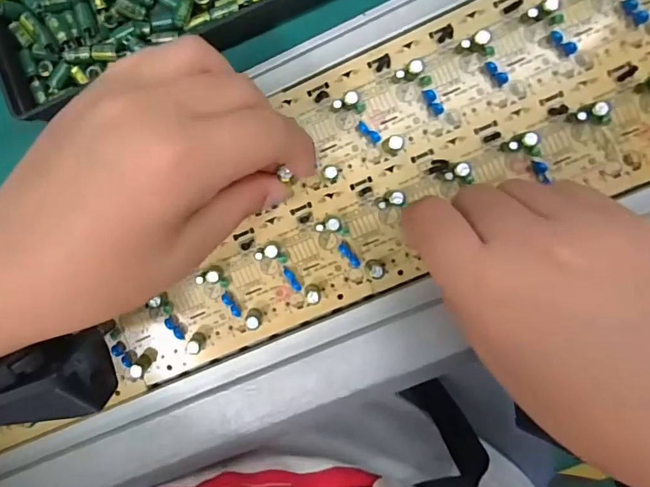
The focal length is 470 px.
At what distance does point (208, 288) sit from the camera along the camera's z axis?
0.854 ft

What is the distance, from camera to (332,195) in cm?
25.9

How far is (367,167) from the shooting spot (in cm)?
25.9

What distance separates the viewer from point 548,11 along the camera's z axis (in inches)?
9.63

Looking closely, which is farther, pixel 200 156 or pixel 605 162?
pixel 605 162

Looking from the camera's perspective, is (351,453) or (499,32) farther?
(351,453)

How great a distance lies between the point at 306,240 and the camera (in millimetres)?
260

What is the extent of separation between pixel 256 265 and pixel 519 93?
0.164 meters

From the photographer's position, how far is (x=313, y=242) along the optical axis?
0.261 metres

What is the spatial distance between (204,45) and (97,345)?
0.133 meters

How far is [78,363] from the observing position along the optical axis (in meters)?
0.181

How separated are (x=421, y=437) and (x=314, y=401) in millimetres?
157

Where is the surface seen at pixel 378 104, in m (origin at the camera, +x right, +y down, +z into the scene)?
(0.026, -0.075, 0.255)

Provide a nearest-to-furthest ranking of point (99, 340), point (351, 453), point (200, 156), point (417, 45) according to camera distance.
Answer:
point (200, 156)
point (99, 340)
point (417, 45)
point (351, 453)

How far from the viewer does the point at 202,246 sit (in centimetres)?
17.4

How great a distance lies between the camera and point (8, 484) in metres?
0.261

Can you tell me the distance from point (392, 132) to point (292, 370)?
0.137 metres

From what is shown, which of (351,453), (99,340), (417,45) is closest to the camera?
(99,340)

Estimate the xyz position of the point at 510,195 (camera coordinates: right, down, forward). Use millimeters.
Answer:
(71, -20, 203)

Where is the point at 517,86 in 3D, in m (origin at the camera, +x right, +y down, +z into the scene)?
(0.096, -0.082, 0.259)

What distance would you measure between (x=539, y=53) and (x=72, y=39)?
0.237 metres

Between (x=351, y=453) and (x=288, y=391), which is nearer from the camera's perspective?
(x=288, y=391)

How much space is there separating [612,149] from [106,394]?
0.271m
